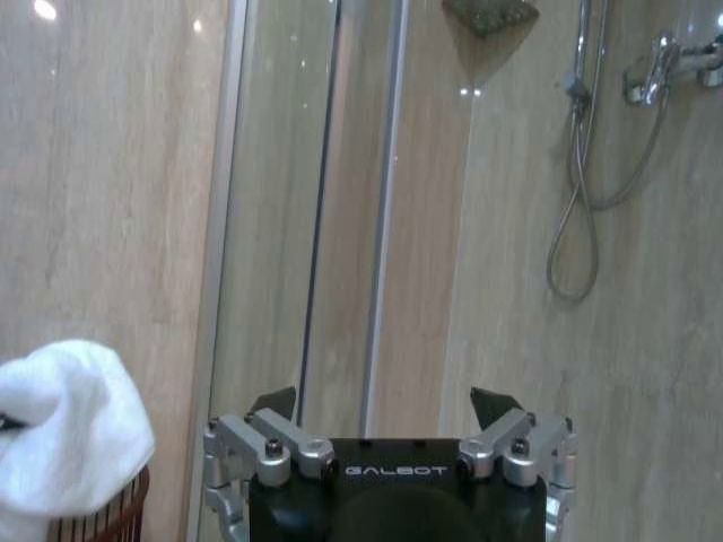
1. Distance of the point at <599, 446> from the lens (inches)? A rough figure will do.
37 in
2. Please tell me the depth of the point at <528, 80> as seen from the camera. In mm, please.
1169 mm
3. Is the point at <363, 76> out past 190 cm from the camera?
nope
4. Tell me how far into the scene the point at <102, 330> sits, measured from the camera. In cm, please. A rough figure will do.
68 cm
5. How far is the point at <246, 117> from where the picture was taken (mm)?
788 mm
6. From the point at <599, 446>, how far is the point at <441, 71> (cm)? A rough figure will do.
95 cm
